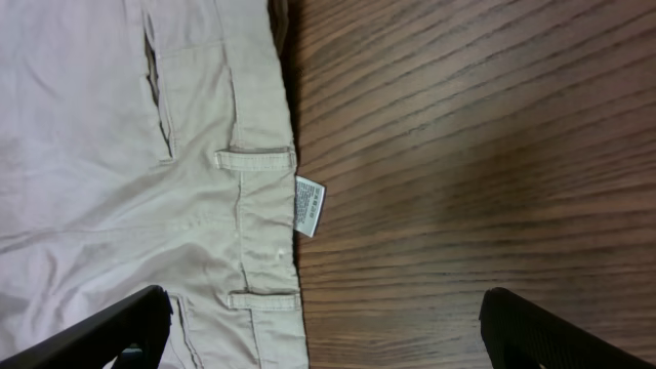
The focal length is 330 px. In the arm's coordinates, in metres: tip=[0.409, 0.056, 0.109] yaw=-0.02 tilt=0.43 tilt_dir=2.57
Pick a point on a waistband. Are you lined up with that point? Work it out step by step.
Waistband: at (268, 123)
Going straight down, the gripper lands at: (395, 204)
Offset right in the picture ≈ -0.083 m
Offset up in the picture ≈ 0.047 m
Picture right, in the arm's axes = (cos(yaw), sin(yaw)) = (cos(-0.02), sin(-0.02)) = (1.000, -0.020)
Picture up, in the arm's axes = (-sin(yaw), cos(yaw)) = (0.020, 1.000)
Move = offset right * picture right + offset up * picture up = -0.083 * (1.000, -0.020) + 0.047 * (0.020, 1.000) = (-0.082, 0.049) m
Goal = tip + move = (0.409, 0.056) + (-0.082, 0.049) = (0.327, 0.105) m
Length of the move = sqrt((-0.082)^2 + 0.049^2) = 0.096 m
Lined up (within 0.02 m)? 0.096 >= 0.02, so no
